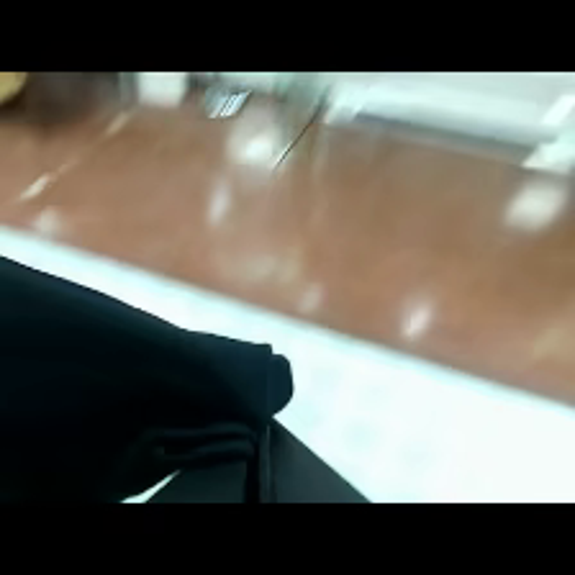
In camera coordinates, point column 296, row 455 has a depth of 161 millimetres.
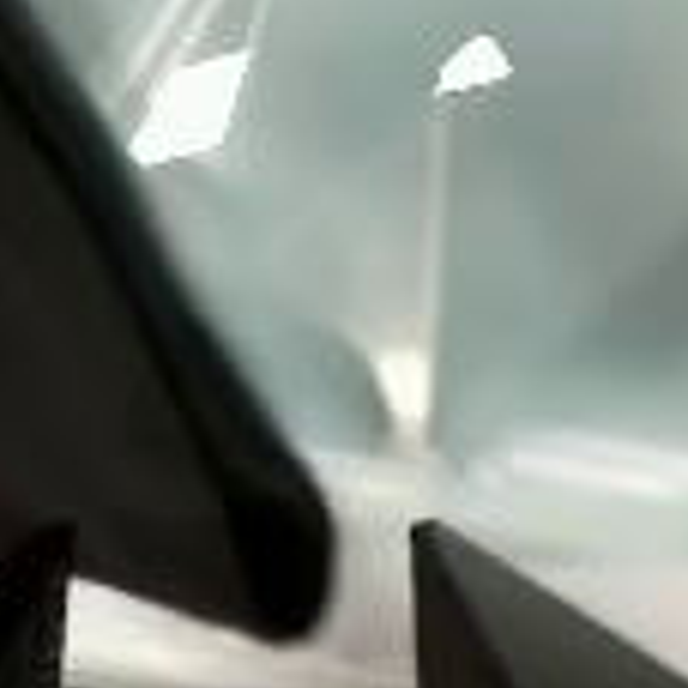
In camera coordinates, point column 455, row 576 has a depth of 177 millimetres.
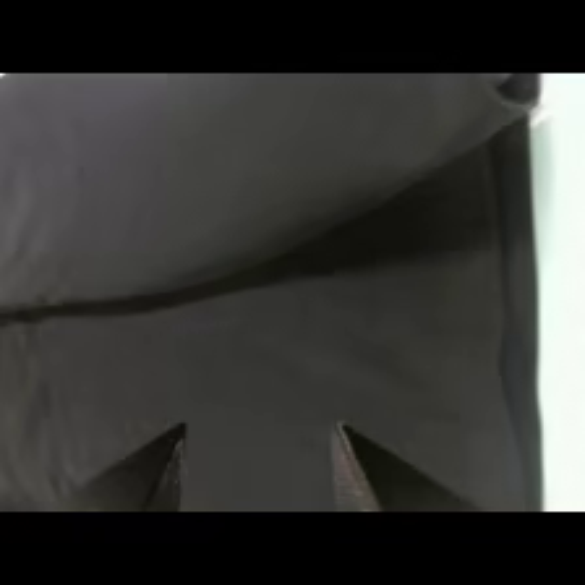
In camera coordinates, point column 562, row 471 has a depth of 211 millimetres.
